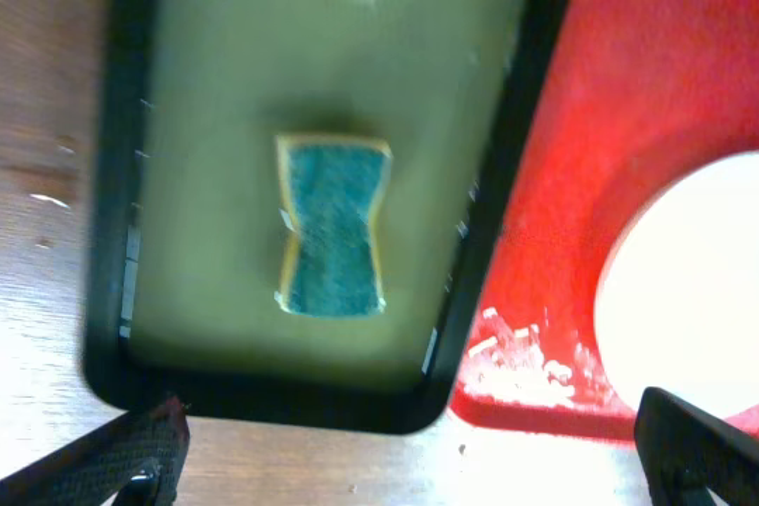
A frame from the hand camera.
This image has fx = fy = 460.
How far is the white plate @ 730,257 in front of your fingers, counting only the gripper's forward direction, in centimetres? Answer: 20.8 cm
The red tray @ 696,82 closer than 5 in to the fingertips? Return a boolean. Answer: false
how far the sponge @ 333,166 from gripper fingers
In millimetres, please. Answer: 151 mm
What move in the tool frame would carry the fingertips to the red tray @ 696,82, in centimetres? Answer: 17.1 cm right, 4.5 cm up, 22.2 cm forward
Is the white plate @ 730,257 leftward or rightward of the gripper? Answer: right
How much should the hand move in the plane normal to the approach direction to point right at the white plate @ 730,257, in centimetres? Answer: 21.7 cm right, 6.7 cm down
